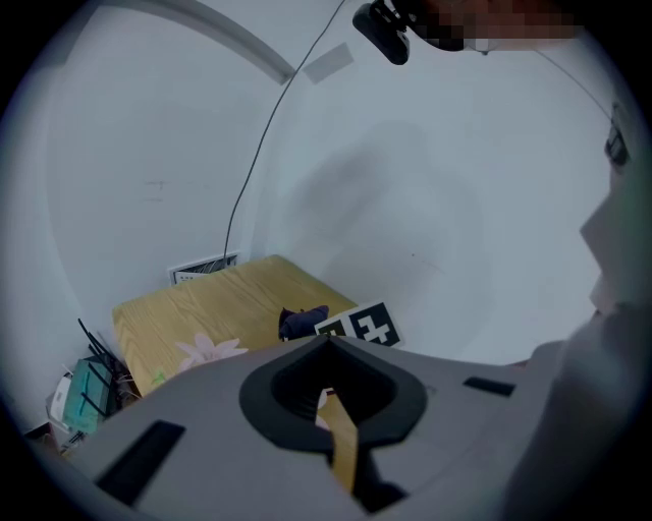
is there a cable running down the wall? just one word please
yes
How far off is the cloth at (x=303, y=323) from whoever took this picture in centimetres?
Approximately 27.6 cm
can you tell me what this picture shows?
it's a fisheye view from a gripper in a white-walled room, with a wooden surface holding a flower, a dark bundled item and a black-and-white marker card.
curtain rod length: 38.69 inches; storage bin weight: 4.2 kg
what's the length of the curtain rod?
the curtain rod is 38.69 inches long.
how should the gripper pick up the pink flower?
gently, without crushing the petals
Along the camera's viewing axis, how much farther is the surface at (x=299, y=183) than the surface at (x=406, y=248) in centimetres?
Approximately 11.4 cm
